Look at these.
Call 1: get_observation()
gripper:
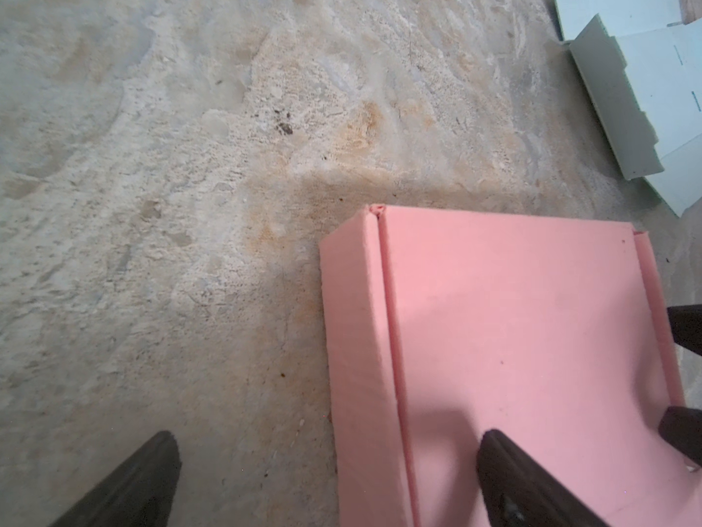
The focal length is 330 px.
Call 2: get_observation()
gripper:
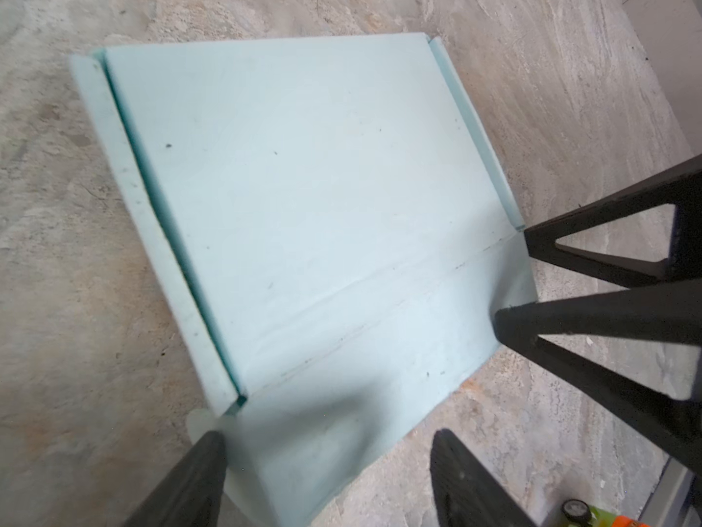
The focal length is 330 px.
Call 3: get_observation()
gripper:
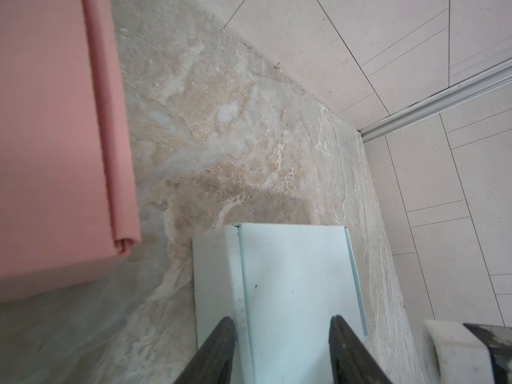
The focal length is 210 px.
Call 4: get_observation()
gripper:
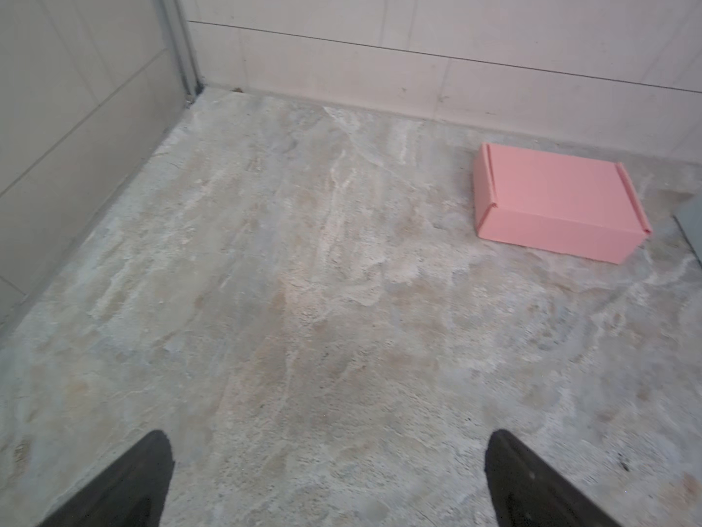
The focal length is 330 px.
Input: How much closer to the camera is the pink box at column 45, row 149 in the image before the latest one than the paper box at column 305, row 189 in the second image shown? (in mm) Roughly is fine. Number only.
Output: 50
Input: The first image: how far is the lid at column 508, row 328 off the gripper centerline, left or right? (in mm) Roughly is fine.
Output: 62 right
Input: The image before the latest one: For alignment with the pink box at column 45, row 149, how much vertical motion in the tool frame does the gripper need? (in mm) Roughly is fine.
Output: 73 up
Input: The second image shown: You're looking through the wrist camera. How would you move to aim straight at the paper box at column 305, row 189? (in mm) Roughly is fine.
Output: 6 left and 56 up
